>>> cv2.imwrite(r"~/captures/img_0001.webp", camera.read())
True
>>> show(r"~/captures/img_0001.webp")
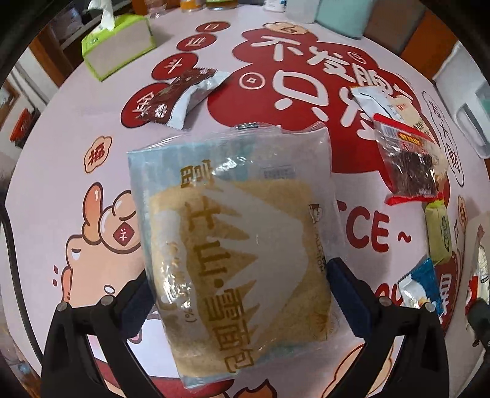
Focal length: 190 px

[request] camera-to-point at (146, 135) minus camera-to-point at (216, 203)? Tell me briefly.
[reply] 56 millimeters.
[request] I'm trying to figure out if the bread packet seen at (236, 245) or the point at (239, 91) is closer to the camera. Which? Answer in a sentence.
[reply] The bread packet seen at (236, 245) is closer to the camera.
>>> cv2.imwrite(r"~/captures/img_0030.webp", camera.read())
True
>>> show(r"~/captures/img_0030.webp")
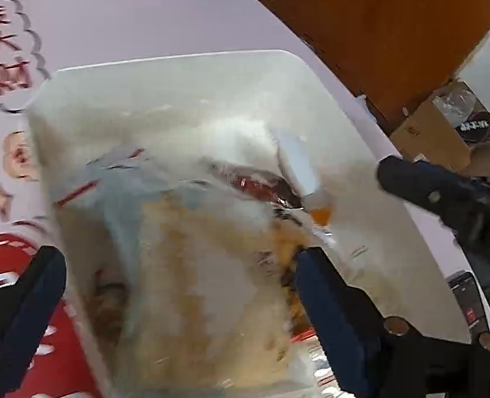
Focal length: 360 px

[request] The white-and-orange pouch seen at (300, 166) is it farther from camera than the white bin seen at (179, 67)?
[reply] Yep
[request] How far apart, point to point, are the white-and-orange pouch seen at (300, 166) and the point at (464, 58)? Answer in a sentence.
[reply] That's roughly 1465 millimeters.
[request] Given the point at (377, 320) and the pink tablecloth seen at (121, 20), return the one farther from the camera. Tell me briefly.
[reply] The pink tablecloth seen at (121, 20), I'd say.
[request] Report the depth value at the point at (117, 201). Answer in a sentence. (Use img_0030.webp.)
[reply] Its depth is about 187 millimeters.
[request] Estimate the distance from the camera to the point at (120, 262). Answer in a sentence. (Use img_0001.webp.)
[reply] I'd say 112 millimeters.
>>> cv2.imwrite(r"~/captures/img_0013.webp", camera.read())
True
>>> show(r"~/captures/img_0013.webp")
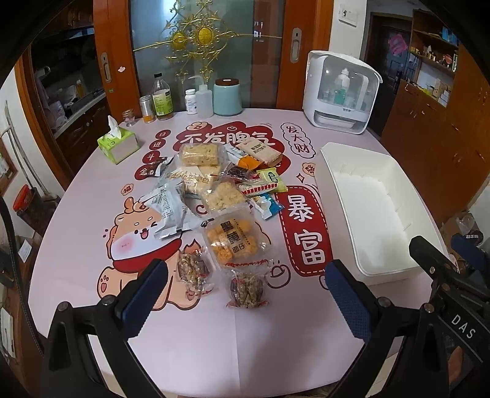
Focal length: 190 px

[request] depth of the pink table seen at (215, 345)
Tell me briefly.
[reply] 216 millimeters.
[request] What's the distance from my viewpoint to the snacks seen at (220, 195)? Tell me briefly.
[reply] Approximately 347 millimeters.
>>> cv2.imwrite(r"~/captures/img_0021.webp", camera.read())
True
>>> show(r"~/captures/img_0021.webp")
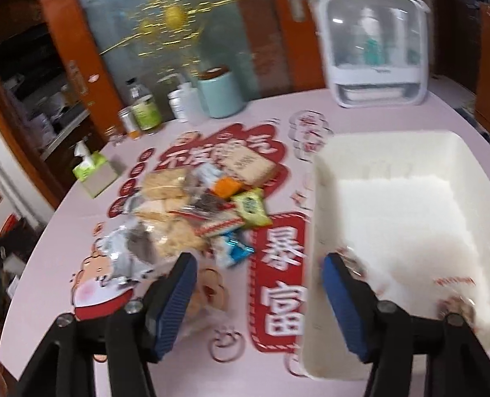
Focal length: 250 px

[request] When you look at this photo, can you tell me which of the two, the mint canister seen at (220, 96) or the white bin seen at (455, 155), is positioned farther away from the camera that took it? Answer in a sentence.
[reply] The mint canister is more distant.
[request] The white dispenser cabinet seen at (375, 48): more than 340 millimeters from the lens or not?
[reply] Yep
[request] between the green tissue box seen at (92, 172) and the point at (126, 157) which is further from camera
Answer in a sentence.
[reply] I think the point at (126, 157).
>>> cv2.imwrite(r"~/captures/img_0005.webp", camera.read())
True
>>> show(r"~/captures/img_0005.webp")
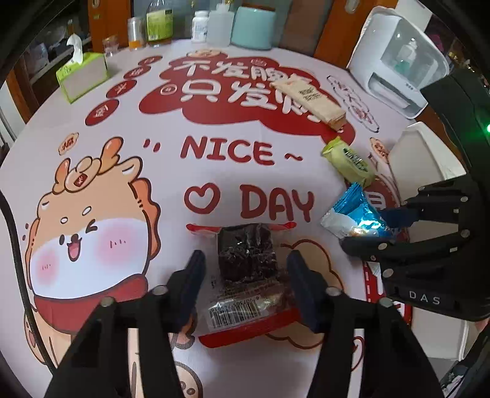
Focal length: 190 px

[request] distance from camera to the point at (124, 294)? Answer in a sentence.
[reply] The point at (124, 294) sits about 109 millimeters away.
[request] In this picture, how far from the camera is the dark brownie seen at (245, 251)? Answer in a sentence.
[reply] The camera is 120 millimeters from the dark brownie seen at (245, 251).
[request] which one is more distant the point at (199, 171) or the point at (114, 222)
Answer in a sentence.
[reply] That's the point at (199, 171).
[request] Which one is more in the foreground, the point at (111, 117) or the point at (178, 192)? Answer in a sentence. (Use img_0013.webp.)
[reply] The point at (178, 192) is closer.
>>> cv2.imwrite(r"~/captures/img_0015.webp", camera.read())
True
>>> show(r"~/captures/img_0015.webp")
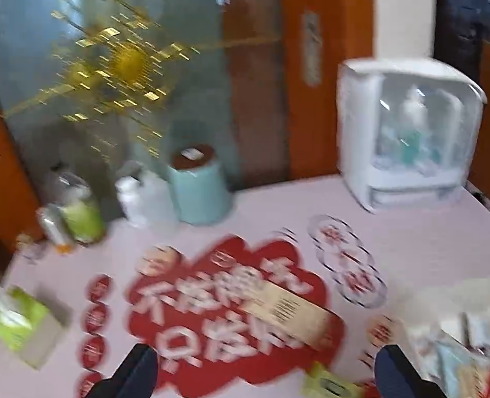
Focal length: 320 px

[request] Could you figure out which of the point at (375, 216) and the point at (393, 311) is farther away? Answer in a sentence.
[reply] It's the point at (375, 216).
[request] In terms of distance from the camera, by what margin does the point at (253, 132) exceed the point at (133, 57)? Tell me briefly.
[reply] 155 millimeters more distance.
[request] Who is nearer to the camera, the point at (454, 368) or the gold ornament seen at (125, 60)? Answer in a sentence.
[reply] That's the point at (454, 368).
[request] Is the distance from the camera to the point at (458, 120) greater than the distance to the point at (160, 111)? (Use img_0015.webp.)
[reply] Nope
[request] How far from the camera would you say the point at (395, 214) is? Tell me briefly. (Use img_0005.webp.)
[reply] Somewhere near 121 millimeters.
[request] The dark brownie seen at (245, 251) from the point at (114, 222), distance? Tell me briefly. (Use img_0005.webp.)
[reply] 110 millimeters or so.
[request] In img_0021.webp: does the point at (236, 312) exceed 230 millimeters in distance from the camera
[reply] Yep
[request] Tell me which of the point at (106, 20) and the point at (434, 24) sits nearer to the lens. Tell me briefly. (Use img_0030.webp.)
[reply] The point at (106, 20).
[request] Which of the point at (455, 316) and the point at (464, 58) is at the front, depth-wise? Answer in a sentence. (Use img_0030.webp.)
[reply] The point at (455, 316) is closer to the camera.
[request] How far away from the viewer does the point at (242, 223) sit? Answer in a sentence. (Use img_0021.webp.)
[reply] I'd say 357 millimeters.
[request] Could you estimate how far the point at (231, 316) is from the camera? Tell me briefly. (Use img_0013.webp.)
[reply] 246 millimeters, roughly.
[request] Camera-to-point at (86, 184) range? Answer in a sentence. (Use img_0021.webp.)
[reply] I'd say 564 millimeters.
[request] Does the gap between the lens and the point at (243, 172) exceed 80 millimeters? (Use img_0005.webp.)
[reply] Yep
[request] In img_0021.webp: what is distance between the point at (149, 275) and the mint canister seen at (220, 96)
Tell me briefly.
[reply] Approximately 514 millimeters.
